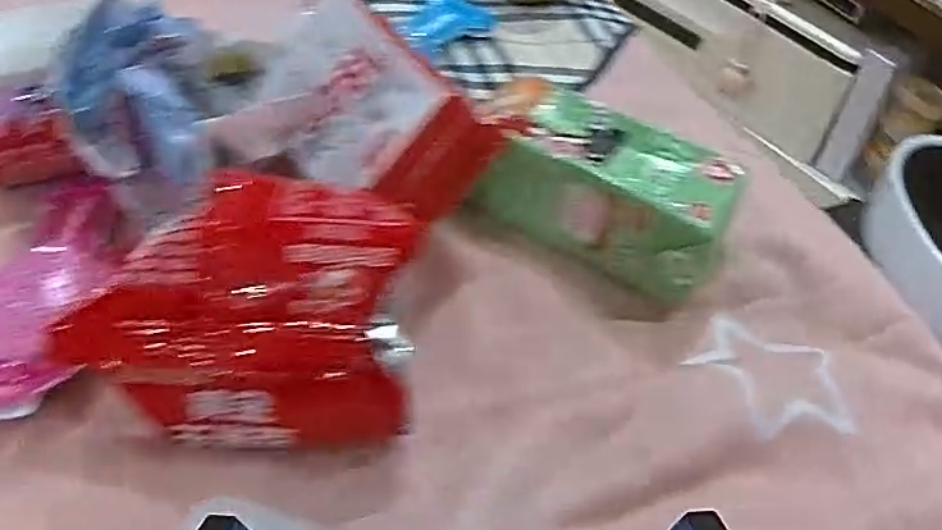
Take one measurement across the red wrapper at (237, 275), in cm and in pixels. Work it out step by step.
Actual size ≈ 5.9 cm
Edges: (222, 444), (247, 173)
Apparent size = sqrt((247 - 222)^2 + (444 - 173)^2) = 272 px
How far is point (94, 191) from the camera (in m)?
0.21
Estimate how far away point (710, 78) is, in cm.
116.0
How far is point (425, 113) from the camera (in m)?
0.20
